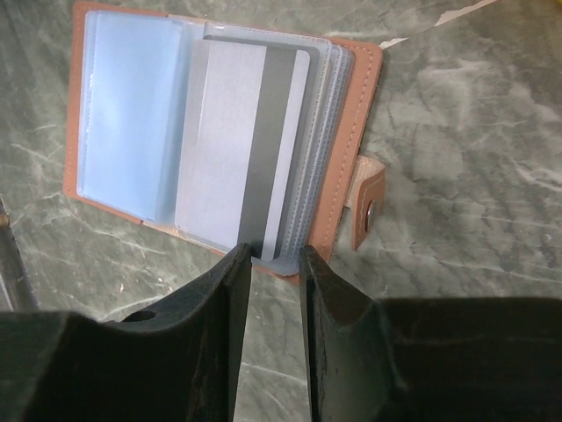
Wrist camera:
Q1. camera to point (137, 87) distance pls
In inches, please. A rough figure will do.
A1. 7 inches.

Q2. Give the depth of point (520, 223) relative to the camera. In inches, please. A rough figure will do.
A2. Its depth is about 5 inches.

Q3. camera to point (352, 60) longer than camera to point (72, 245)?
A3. no

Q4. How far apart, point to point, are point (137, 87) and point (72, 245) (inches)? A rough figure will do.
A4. About 5 inches apart.

